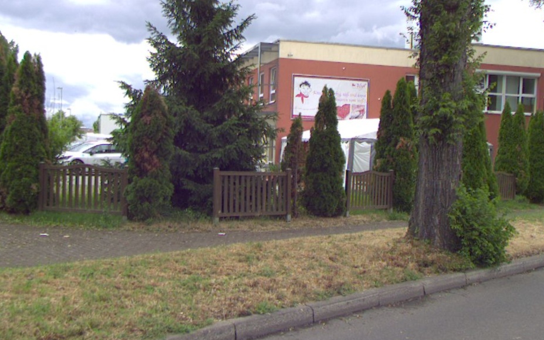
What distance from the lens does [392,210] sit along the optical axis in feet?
50.0

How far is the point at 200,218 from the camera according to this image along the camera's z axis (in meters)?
11.6

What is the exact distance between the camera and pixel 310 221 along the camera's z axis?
13.1 metres

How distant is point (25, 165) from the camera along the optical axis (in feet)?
37.4

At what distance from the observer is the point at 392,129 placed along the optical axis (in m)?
16.1

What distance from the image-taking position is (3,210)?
1182 cm

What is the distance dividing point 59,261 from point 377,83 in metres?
25.4

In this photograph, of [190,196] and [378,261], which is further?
[190,196]

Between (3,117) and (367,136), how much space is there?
13349 millimetres

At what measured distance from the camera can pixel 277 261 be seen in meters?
7.43

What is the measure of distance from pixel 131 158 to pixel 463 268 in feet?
21.1

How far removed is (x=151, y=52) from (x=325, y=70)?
17.6m

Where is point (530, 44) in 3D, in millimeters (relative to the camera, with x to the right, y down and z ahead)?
(12600, -5946, 30300)

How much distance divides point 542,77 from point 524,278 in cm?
2489

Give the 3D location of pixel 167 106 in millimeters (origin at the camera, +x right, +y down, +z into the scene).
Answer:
(-2087, -1206, 11421)

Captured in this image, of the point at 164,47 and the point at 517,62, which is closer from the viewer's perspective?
the point at 164,47

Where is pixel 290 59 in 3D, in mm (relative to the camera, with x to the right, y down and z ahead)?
(867, -5298, 29214)

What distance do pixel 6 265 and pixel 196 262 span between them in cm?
238

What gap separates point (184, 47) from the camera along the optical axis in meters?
12.8

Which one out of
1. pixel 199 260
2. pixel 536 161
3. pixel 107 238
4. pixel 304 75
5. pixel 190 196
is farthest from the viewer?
pixel 304 75

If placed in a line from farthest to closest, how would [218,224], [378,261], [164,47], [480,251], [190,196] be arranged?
[164,47] → [190,196] → [218,224] → [480,251] → [378,261]

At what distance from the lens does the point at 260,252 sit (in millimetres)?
7939
